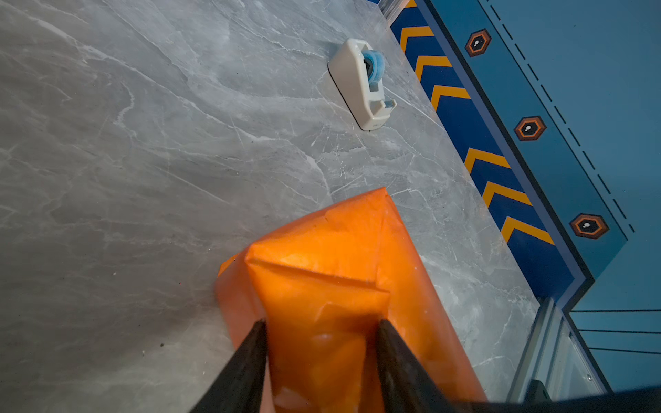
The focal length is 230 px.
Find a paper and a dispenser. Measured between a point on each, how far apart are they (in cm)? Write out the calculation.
Paper: pixel (322, 257), depth ≈ 9.0 cm
Dispenser: pixel (359, 83), depth ≈ 33.1 cm
Gap across the image ≈ 18.6 cm
Depth gap = 33.1 − 9.0 = 24.1 cm
Total distance = √(gap across the image² + depth gap²) = √(18.6² + 24.1²) = 30.4 cm
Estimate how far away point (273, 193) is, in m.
0.238
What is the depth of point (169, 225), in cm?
18.2
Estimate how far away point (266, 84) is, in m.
0.284
